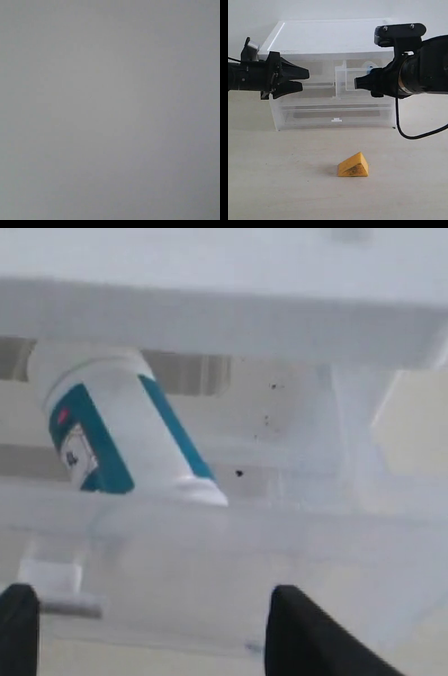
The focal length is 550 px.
[request] Distance and direction, both horizontal and vertical, from the gripper's aim to the white bottle @ column 123, row 425? Use centimeters. No need to be exact.
[reply] 1 left, then 2 up
[request] how far do the fingers have to go forward to get to the white bottle @ column 123, row 425
Use centimeters. No need to be exact. Number only.
[reply] 8
